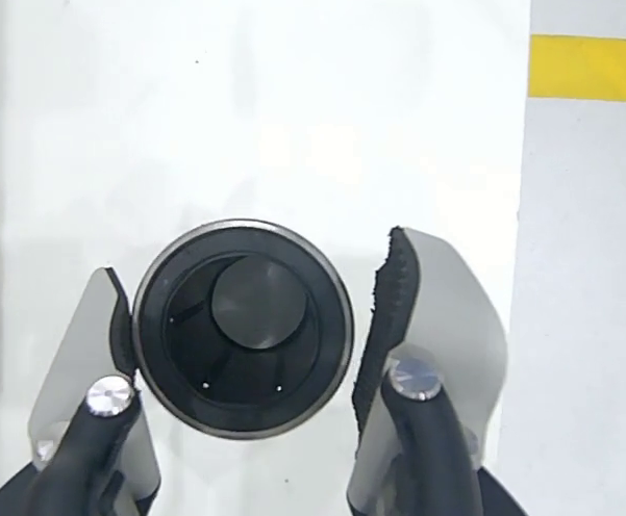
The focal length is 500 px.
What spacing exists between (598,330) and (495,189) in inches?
27.41

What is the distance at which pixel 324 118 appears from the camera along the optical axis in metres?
0.175

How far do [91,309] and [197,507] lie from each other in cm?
11.3

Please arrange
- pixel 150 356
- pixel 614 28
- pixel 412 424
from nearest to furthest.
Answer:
pixel 412 424 < pixel 150 356 < pixel 614 28

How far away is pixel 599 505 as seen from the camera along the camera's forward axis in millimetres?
763

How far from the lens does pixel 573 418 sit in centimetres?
76.0

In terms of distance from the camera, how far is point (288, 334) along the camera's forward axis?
111 mm

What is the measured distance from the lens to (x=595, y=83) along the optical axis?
0.748m

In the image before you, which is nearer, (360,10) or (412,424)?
(412,424)

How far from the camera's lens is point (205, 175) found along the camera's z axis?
0.175 meters

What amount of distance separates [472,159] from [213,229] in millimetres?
108

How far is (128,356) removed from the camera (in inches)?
3.93

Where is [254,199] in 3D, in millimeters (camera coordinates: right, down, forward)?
(-22, -21, 175)

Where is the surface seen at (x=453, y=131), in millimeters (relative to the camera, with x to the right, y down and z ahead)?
(47, -44, 175)

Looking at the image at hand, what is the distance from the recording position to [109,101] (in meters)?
0.174

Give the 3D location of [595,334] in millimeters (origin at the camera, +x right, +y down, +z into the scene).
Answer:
(417, 114, 756)

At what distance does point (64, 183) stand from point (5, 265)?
0.039 metres

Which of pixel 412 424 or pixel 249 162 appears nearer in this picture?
pixel 412 424

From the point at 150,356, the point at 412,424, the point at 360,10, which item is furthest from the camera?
the point at 360,10

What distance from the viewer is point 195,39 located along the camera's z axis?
17.3cm

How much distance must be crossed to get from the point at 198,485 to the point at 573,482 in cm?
77.7

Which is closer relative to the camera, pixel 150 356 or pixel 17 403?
pixel 150 356

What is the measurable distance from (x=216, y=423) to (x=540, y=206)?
0.743m
